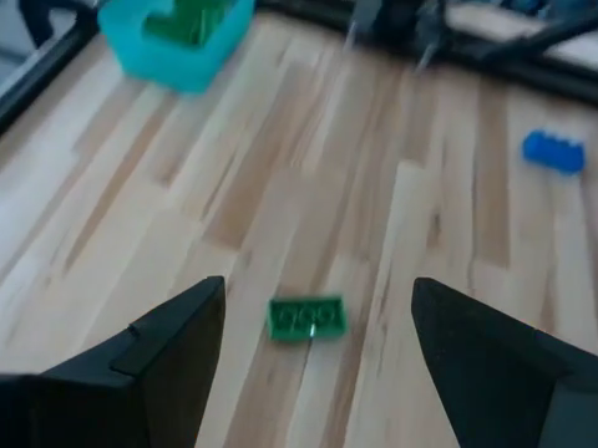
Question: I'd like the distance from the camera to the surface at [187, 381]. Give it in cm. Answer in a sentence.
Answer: The z-distance from the camera to the surface at [187, 381] is 7.6cm.

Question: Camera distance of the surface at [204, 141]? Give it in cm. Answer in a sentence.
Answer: The surface at [204, 141] appears at a camera distance of 44.7cm.

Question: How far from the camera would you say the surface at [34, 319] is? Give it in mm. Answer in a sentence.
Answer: The surface at [34, 319] lies at roughly 325mm from the camera.

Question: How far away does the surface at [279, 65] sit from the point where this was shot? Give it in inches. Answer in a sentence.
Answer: The surface at [279, 65] has a depth from the camera of 20.9in.

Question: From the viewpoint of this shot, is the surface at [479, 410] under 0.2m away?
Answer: yep

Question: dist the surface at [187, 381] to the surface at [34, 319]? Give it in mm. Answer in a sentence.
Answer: The distance of the surface at [187, 381] from the surface at [34, 319] is about 321mm.

